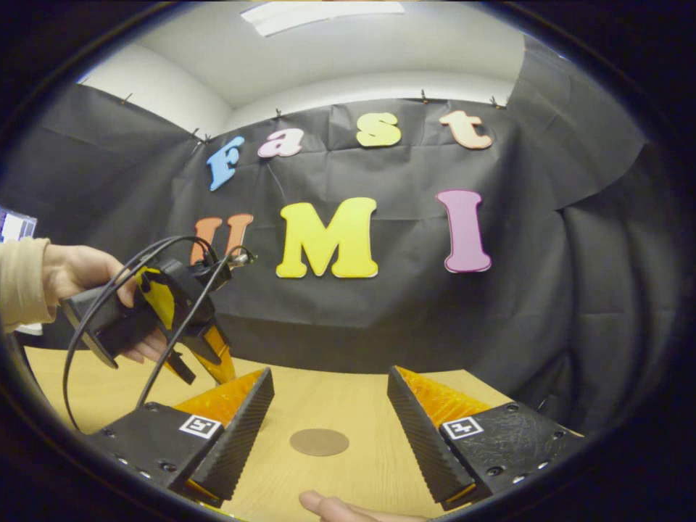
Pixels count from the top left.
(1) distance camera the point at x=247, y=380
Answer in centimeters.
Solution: 11.4 cm.
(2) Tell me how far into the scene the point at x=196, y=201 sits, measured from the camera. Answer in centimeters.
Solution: 102.3 cm.
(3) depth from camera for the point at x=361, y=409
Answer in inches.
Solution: 15.0 in.
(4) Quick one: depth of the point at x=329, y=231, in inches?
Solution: 31.3 in.
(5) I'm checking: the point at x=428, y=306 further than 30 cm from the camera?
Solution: Yes.
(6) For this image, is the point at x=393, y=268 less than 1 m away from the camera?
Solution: Yes.
